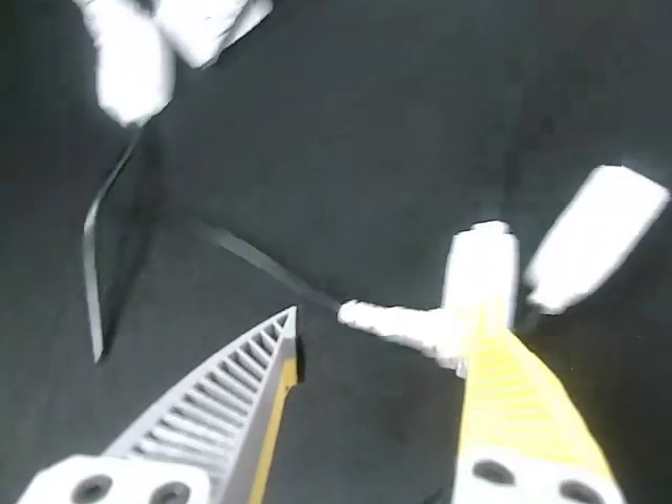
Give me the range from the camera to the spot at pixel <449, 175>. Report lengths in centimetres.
Maybe 21.4 centimetres.
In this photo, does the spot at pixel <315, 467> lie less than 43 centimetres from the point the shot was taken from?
yep
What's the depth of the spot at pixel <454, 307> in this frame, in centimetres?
Around 16.6 centimetres.
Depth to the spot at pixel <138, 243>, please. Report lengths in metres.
Approximately 0.231 metres.
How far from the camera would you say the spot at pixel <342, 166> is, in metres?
Somewhere near 0.225 metres.
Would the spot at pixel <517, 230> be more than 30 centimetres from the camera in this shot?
nope
